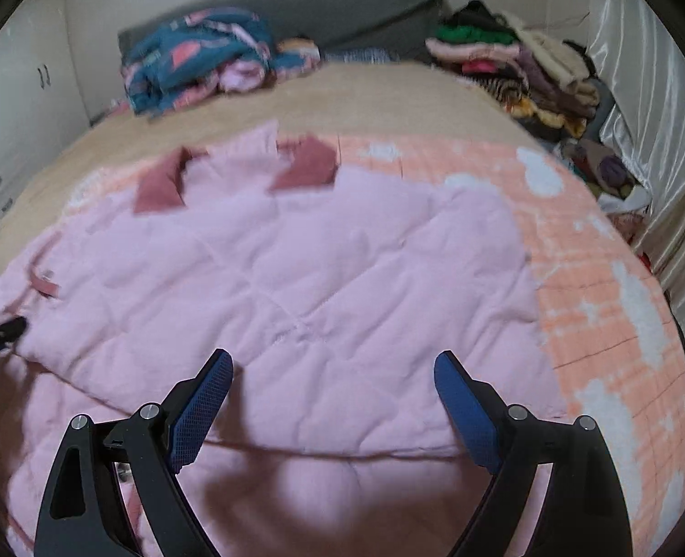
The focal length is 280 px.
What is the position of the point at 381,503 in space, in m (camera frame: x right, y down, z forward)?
(0.019, 0.106, 0.100)

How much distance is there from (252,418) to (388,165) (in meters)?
0.34

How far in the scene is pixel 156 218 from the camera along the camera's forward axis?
193 millimetres

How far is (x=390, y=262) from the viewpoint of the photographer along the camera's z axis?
158 mm

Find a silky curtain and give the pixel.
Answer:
(644, 72)

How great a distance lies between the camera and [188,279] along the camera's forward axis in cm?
14.9

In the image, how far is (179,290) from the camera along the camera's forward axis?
0.14m

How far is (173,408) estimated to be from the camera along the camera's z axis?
2.72 inches

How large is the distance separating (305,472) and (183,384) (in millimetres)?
73

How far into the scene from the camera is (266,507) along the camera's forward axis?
0.10 m

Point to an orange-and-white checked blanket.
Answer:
(599, 299)

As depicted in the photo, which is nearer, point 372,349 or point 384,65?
point 372,349

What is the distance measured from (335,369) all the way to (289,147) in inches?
10.75

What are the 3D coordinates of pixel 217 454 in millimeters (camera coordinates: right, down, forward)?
(-63, 90, 112)

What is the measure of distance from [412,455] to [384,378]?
41mm

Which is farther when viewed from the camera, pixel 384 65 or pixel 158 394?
pixel 384 65

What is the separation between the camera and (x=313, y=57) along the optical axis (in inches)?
44.36

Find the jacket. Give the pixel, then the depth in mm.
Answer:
[289, 277], 152 mm

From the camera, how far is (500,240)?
0.552 ft

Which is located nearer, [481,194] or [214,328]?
[214,328]
